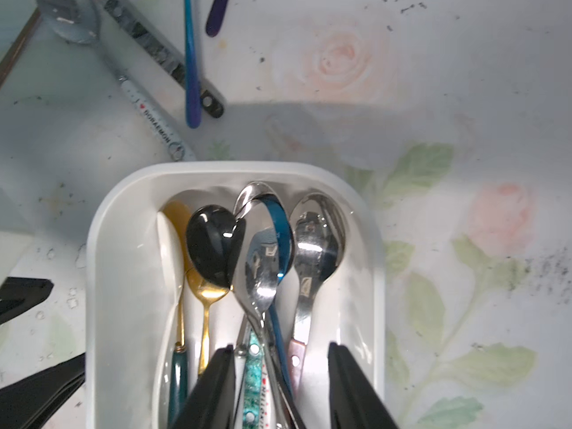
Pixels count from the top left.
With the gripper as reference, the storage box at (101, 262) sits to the left.
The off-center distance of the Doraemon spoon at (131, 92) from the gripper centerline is 11.1cm left.
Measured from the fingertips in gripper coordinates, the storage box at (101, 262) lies 9.3cm left, 2.2cm down and 6.5cm forward.
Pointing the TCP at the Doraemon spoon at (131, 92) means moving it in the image up.
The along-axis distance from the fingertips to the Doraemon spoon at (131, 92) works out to 17.8cm.
